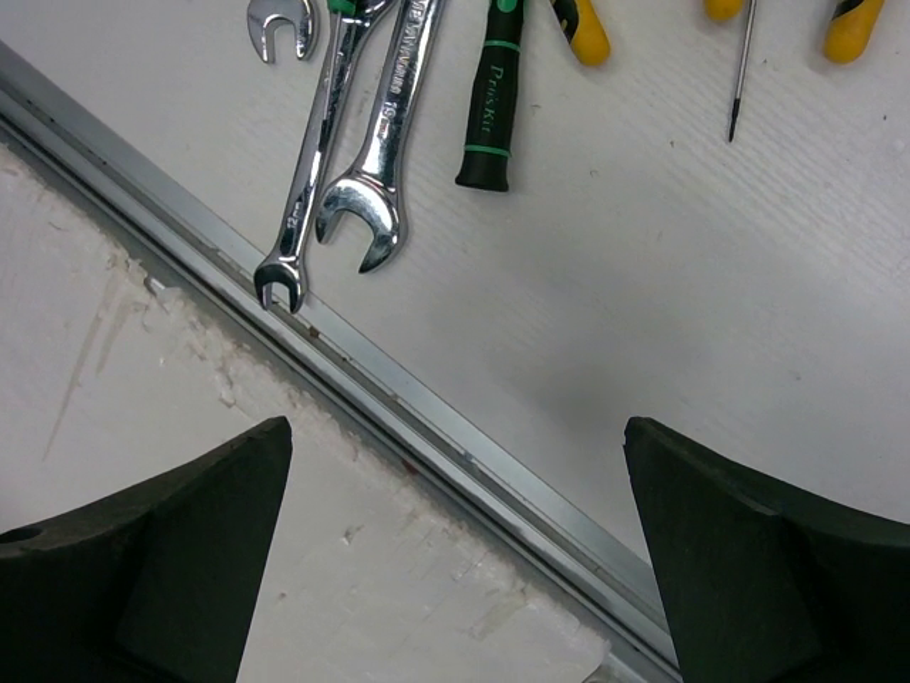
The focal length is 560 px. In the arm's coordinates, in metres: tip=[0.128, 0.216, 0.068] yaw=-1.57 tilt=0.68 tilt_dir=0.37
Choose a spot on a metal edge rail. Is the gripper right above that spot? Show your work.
Metal edge rail: at (576, 554)
Spot straight below the gripper: (514, 360)
Offset right in the image ≈ 0.027 m
Offset up in the image ≈ -0.087 m
Image right, in the arm's axes = (cos(yaw), sin(yaw)) = (cos(-1.57), sin(-1.57)) = (0.001, -1.000)
Image up, in the arm's axes = (-sin(yaw), cos(yaw)) = (1.000, 0.001)
Move = offset right × image right + offset up × image up = 0.027 × (0.001, -1.000) + (-0.087) × (1.000, 0.001) = (-0.087, -0.027) m
Target = tip + move = (0.128, 0.216) + (-0.087, -0.027) = (0.041, 0.189) m
Length of the move = √((-0.087)² + (-0.027)²) = 0.091 m
Lined up (within 0.02 m)? 0.091 ≥ 0.02, so no
